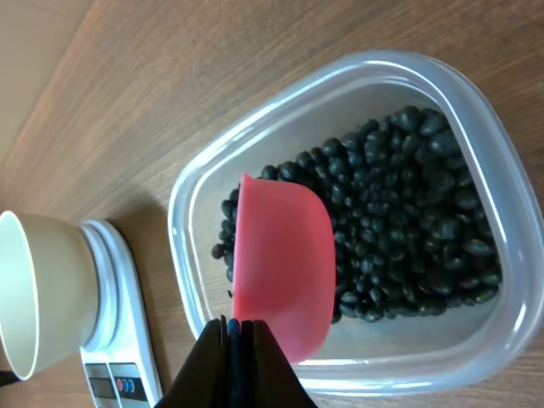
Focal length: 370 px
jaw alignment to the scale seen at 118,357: Left by 5.0 inches / down by 9.2 inches
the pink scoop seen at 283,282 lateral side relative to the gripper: Right
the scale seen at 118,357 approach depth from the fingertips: 8.2 inches
